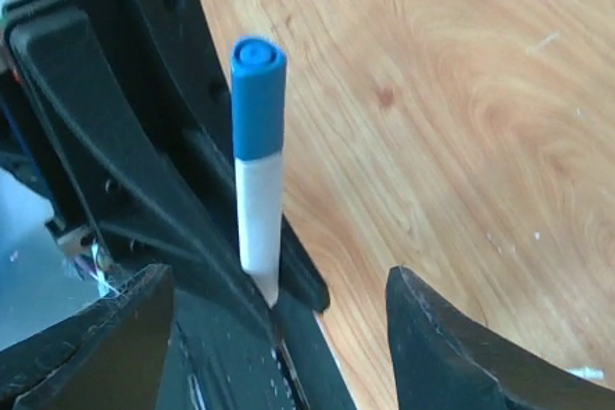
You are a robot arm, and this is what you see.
Could you tell me whether the blue cap would fit into a gap 0.03 m wide? Return a boolean.
Answer: True
How far into the scene is the blue cap, counting from the camera? Use m.
Answer: 0.126 m
